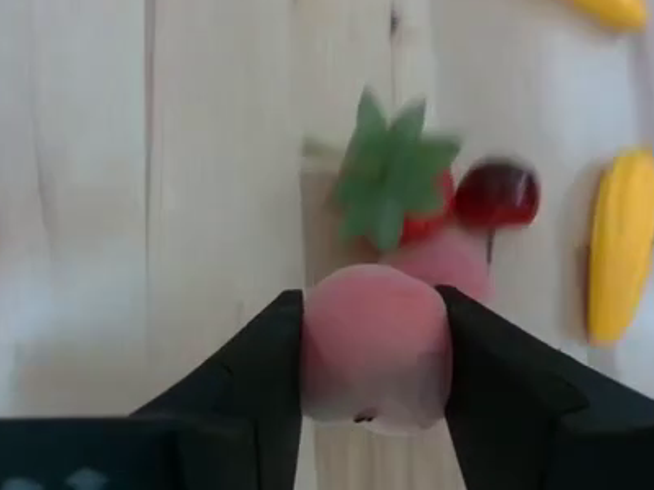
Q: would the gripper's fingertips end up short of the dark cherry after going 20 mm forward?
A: yes
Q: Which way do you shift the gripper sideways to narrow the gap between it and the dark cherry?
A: right
